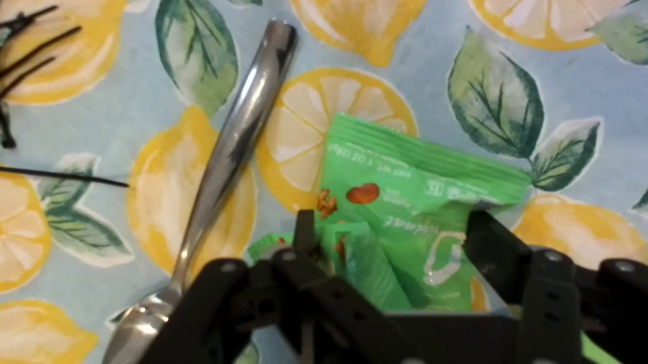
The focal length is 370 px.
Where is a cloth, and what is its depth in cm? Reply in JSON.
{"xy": [512, 85], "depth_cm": 16.7}
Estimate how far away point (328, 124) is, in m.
0.175
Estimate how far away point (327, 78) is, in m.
0.171
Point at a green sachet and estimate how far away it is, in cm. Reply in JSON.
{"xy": [403, 185], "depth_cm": 15.8}
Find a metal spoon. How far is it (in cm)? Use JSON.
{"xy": [145, 317], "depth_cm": 17.7}
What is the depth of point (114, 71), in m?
0.176
